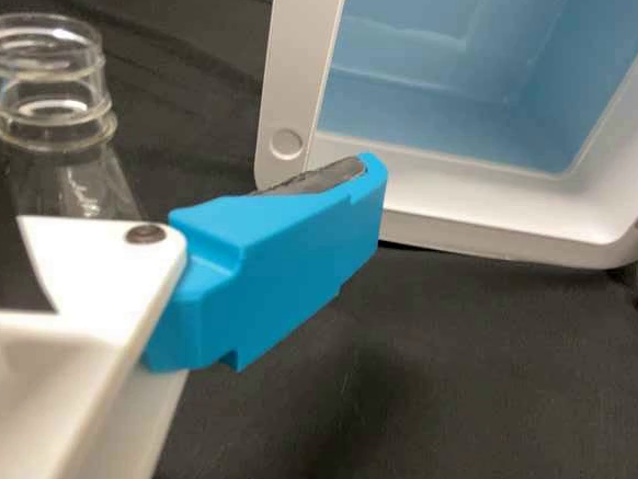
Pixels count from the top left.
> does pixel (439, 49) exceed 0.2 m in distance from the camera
Yes
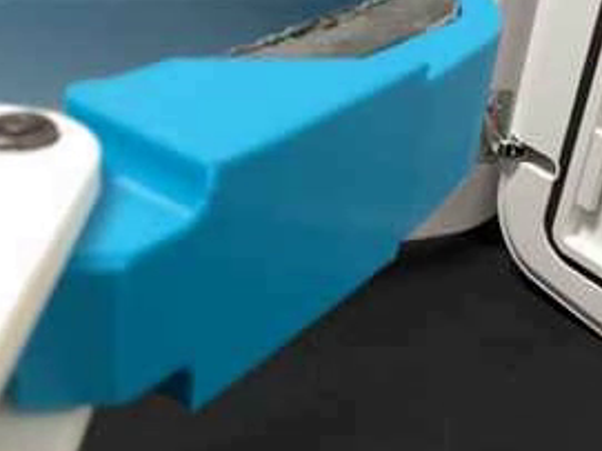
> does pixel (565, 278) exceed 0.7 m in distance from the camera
No
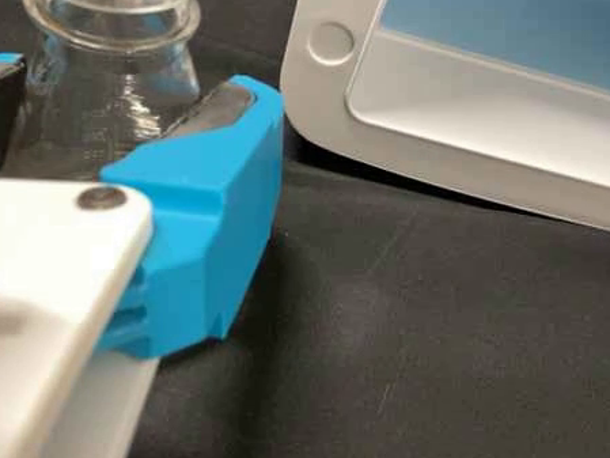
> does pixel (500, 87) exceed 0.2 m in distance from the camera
Yes
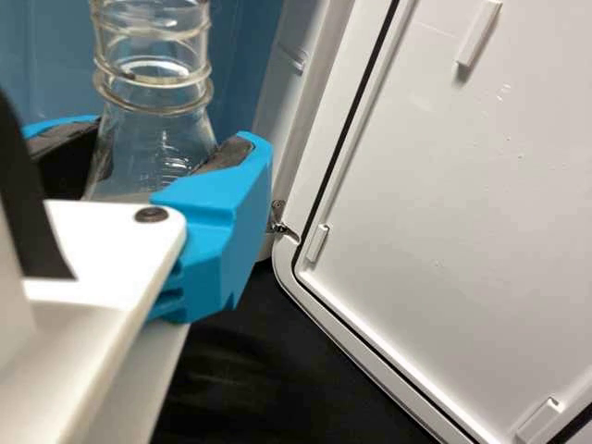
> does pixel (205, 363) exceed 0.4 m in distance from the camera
No
